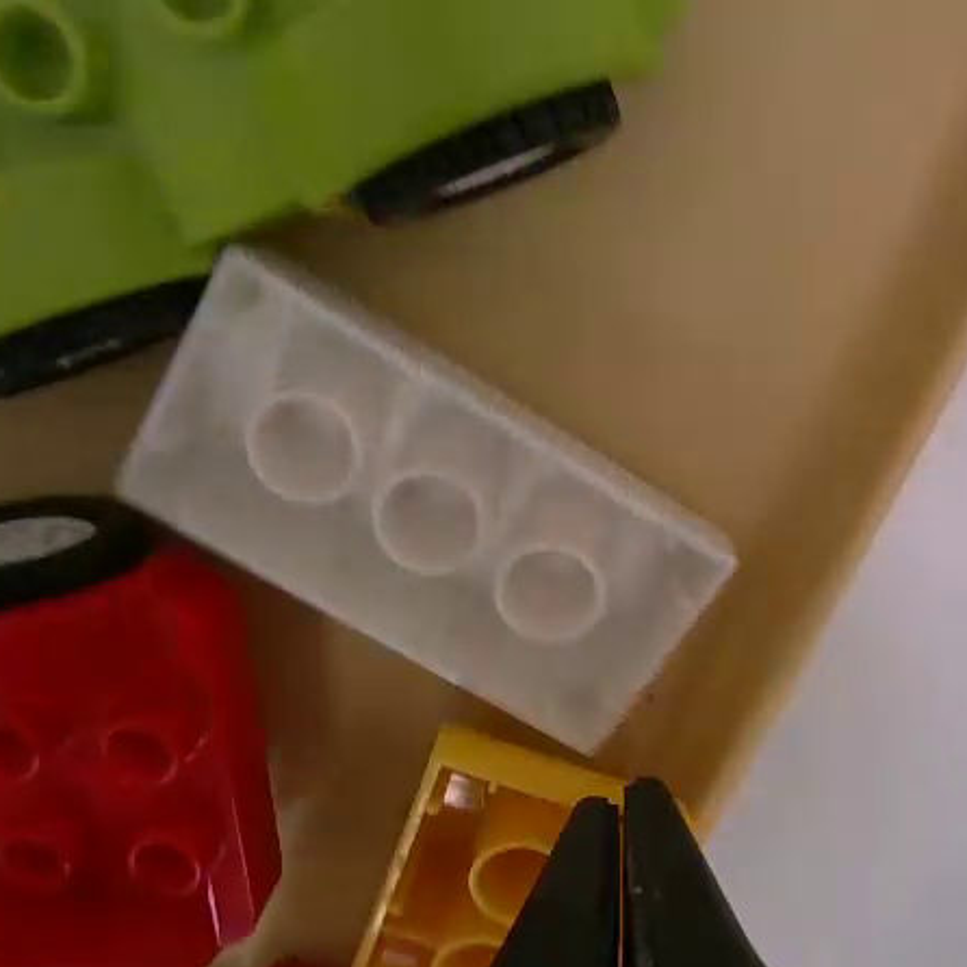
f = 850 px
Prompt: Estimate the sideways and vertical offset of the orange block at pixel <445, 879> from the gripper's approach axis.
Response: left: 2.3 cm, down: 2.1 cm

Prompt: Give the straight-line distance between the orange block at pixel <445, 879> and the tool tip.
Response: 3.4 cm

